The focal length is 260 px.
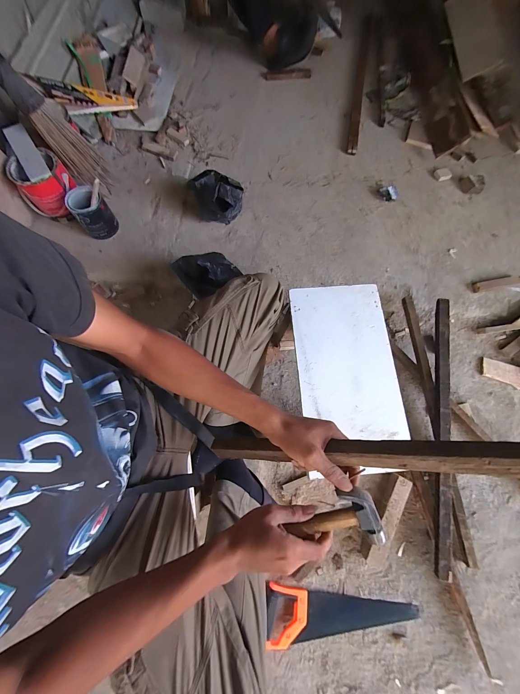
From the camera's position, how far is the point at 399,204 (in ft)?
3.279

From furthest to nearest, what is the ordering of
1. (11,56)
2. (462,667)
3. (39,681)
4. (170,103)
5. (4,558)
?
(170,103), (11,56), (462,667), (39,681), (4,558)

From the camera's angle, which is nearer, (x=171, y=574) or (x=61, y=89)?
(x=171, y=574)

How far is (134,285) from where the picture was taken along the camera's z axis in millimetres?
880

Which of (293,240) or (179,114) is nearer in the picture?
(293,240)

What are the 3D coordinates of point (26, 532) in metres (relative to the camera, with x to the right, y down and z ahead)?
(-0.208, 0.166, 0.231)

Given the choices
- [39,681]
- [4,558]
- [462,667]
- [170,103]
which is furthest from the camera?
[170,103]

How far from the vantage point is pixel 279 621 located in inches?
25.58

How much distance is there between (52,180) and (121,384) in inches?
32.75

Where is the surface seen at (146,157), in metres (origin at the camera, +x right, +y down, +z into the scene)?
(-0.446, -0.748, 1.025)

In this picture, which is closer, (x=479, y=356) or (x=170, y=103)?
(x=479, y=356)

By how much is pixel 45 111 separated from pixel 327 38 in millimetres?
1294

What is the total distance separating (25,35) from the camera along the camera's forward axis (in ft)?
2.815

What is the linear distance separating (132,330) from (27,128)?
100.1 cm

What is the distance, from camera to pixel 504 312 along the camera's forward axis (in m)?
0.901

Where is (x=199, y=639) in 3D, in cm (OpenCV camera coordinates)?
(-8.5, 41.0, 36.4)

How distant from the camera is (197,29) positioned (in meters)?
1.201

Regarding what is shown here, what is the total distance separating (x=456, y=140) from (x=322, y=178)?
2.231ft

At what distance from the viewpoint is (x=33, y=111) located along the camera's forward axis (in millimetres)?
757

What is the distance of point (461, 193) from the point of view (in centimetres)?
103.3

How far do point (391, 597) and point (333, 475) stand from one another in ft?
2.162

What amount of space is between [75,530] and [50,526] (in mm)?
47

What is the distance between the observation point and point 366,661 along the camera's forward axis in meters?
0.648
